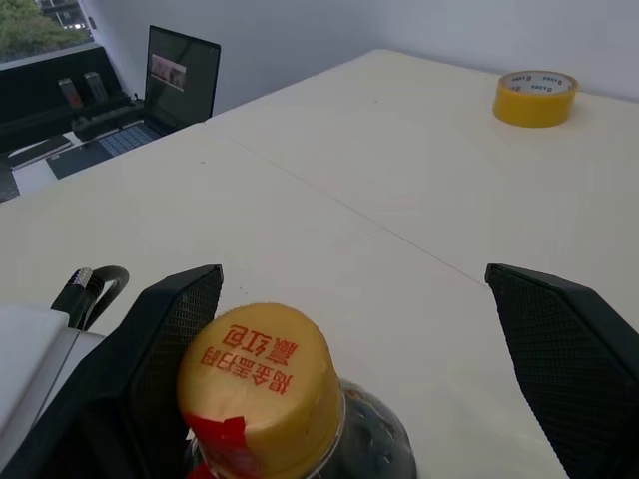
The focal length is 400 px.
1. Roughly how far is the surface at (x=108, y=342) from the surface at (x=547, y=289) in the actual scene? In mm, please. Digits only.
82
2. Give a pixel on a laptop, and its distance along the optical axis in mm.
(x=180, y=80), 872 millimeters
